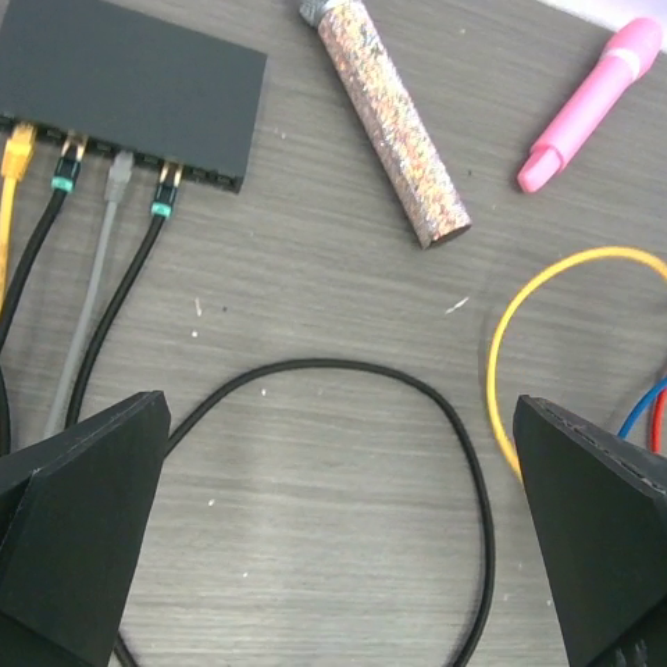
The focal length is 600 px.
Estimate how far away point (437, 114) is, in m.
0.487
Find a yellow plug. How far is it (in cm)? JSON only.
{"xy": [20, 145], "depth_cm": 35.0}
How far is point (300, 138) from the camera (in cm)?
43.7
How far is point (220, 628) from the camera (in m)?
0.333
